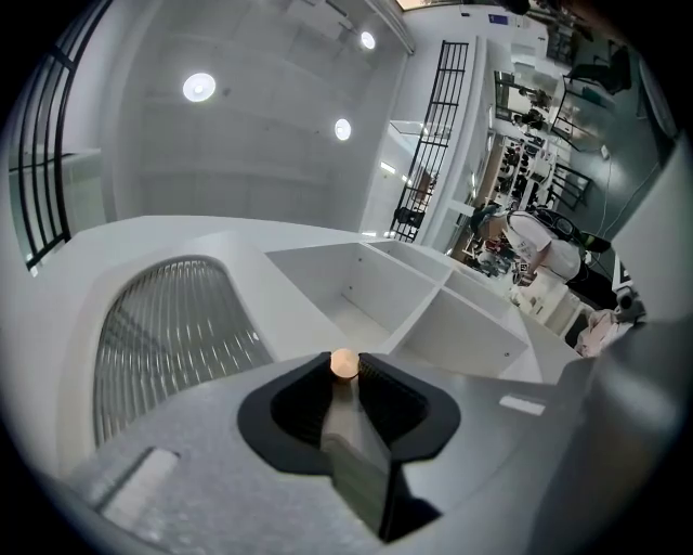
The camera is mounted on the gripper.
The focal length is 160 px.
**Tell me the distance between the knob at <345, 365> and the spot at pixel <332, 218>.
a. 1593 millimetres b. 820 millimetres c. 3097 millimetres d. 6019 millimetres**
d. 6019 millimetres

**Tell me the distance from the camera to the spot at pixel <388, 173>.
a. 1173 millimetres b. 2444 millimetres c. 5093 millimetres d. 563 millimetres**
c. 5093 millimetres

**Please identify which of the spot at pixel <426, 282> and the knob at <345, 365> is nearest the camera.
a. the spot at pixel <426, 282> b. the knob at <345, 365>**
b. the knob at <345, 365>

**What is the direct line distance between the spot at pixel <388, 173> and the spot at pixel <328, 275>?
a. 5979 millimetres b. 8740 millimetres**
a. 5979 millimetres

**Need the closer of the spot at pixel <308, 364> and the spot at pixel <256, 288> to the camera.
a. the spot at pixel <256, 288> b. the spot at pixel <308, 364>**
b. the spot at pixel <308, 364>

